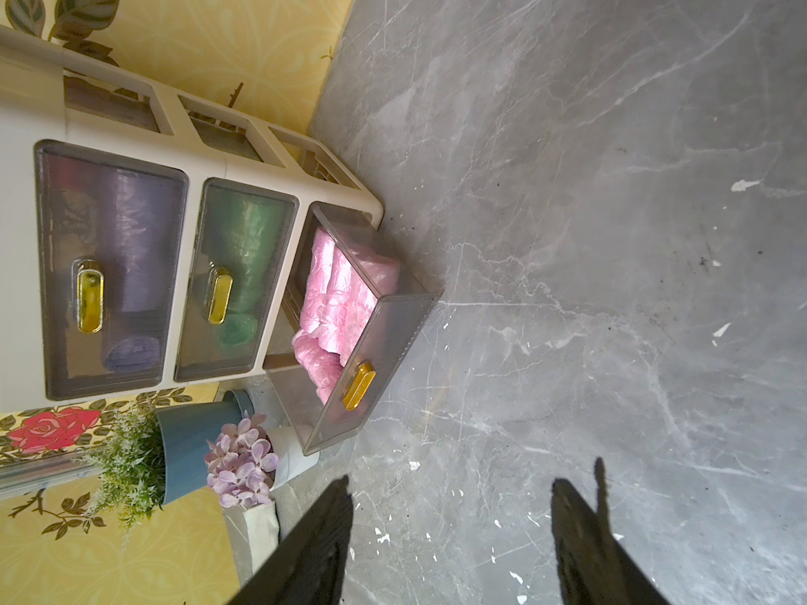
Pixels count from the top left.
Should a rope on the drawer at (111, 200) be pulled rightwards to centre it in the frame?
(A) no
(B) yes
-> B
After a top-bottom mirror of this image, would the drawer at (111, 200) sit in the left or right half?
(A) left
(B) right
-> A
